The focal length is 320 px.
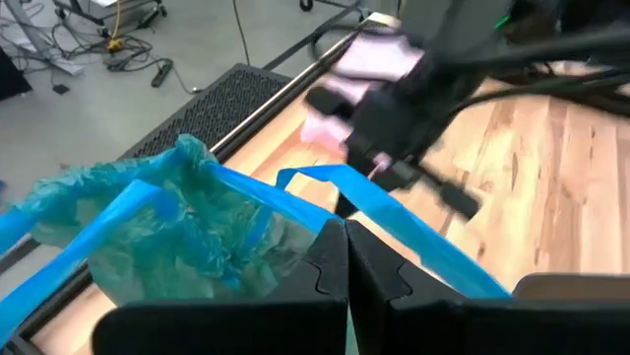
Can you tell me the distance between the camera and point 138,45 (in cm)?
227.3

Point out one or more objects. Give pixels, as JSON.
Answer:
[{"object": "blue drawstring", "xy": [320, 213]}]

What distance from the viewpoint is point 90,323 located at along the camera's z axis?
14.34 inches

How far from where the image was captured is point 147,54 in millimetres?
2208

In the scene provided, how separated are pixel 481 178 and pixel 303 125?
32.4 cm

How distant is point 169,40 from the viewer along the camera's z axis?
2358mm

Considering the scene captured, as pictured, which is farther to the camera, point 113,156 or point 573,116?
point 113,156

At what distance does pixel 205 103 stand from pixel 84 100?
56.25 inches

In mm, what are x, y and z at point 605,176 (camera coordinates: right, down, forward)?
(492, -8, 538)

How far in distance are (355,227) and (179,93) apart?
6.968 ft

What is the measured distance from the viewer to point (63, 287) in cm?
38.0

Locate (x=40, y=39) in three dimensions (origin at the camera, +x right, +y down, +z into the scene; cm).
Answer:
(-176.9, -89.8, 201.9)

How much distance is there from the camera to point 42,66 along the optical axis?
207.5 centimetres

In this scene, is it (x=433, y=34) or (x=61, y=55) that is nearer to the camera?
(x=433, y=34)

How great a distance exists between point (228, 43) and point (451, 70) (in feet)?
8.01

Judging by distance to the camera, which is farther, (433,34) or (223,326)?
(433,34)

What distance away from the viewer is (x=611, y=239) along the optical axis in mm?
457

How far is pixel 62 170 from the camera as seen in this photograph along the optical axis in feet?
5.01
